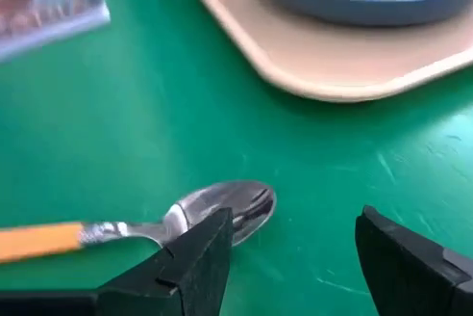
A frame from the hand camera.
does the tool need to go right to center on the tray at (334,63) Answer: yes
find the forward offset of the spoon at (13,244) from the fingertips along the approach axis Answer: 4.2 cm
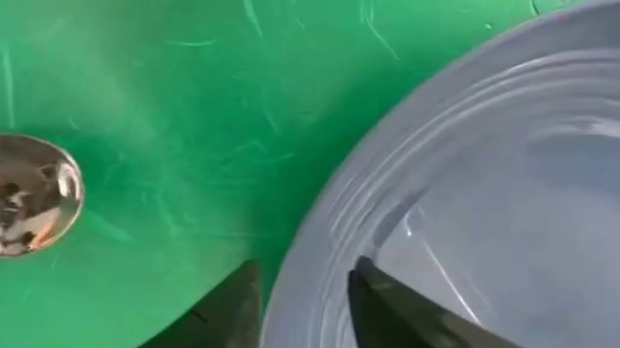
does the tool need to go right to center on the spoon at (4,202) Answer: no
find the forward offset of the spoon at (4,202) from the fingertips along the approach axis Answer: 2.2 cm
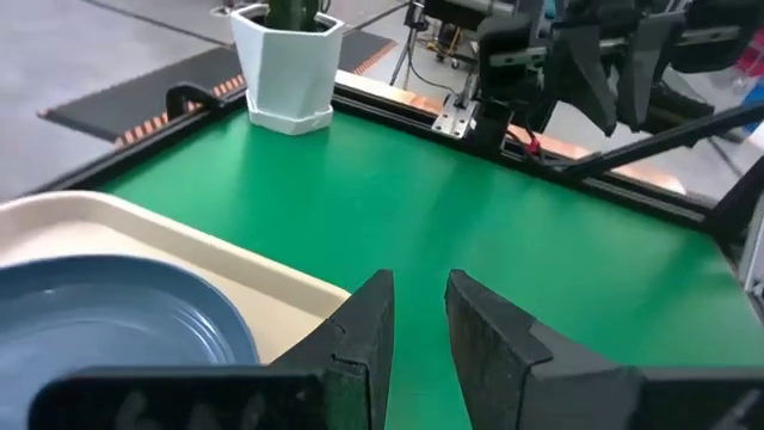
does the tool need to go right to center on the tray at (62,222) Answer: no
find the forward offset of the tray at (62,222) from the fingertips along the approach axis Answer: 23.2 cm
